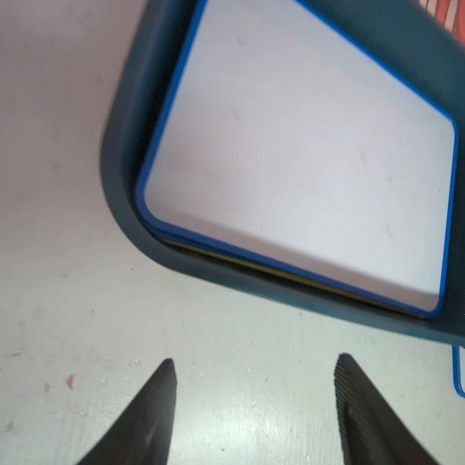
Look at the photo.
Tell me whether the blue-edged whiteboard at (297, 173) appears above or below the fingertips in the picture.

Above

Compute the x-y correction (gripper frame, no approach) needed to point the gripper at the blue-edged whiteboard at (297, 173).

Right by 4.3 centimeters, up by 3.1 centimeters

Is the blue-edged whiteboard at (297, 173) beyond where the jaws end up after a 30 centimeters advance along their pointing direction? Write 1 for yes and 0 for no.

0

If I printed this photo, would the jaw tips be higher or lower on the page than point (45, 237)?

Lower

